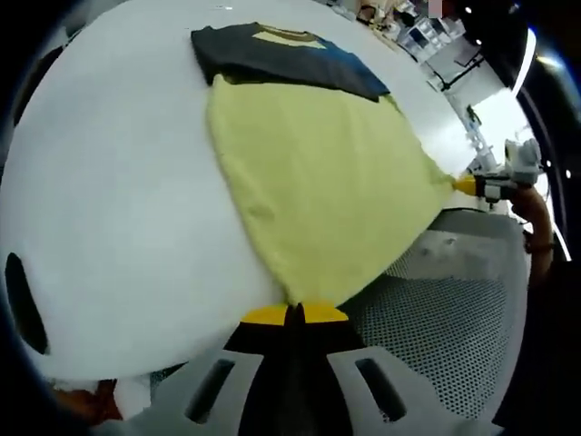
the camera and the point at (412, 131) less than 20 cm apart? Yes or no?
no
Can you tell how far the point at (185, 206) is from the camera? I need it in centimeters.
12.1 cm
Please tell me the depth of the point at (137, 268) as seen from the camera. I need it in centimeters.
9.6 cm
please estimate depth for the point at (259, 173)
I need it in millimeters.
147 mm
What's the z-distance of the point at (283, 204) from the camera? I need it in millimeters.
148 mm
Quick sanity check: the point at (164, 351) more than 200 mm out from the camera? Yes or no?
no
